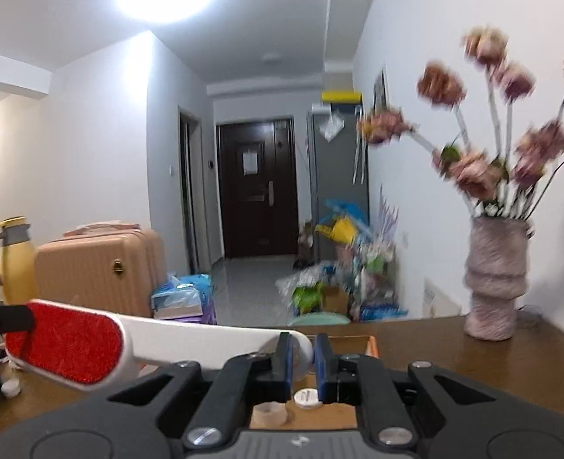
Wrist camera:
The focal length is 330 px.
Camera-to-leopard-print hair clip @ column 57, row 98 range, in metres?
Not in the image.
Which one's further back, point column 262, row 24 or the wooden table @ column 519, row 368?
point column 262, row 24
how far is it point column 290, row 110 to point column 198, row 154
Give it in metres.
1.54
